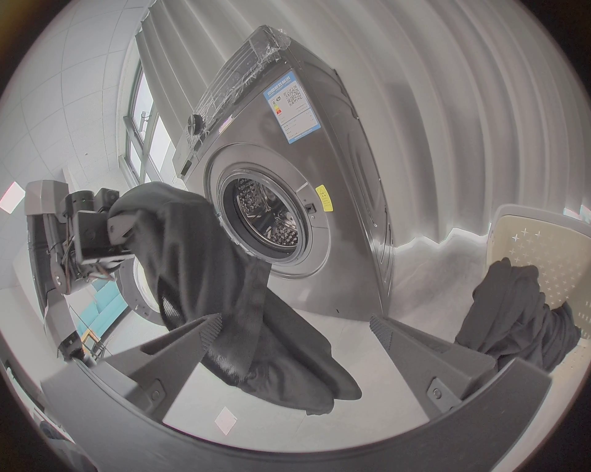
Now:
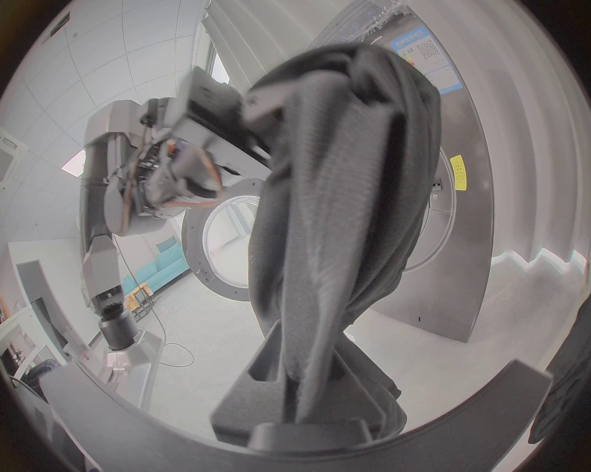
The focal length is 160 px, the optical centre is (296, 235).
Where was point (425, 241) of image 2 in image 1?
[316, 251]
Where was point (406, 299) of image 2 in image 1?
[321, 297]
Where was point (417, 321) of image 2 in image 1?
[337, 313]
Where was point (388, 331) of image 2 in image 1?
[317, 326]
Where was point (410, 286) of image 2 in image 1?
[318, 286]
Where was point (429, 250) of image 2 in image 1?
[321, 258]
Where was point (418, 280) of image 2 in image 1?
[322, 281]
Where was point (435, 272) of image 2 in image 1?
[331, 273]
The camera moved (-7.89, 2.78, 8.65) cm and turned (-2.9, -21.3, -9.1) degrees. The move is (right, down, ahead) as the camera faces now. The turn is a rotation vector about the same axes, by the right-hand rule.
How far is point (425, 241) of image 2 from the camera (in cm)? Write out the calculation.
In image 1: (316, 251)
Lens distortion: too large to triangulate
Depth: about 27.8 cm
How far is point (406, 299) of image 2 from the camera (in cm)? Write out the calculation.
In image 1: (321, 297)
Lens distortion: too large to triangulate
Depth: about 38.3 cm
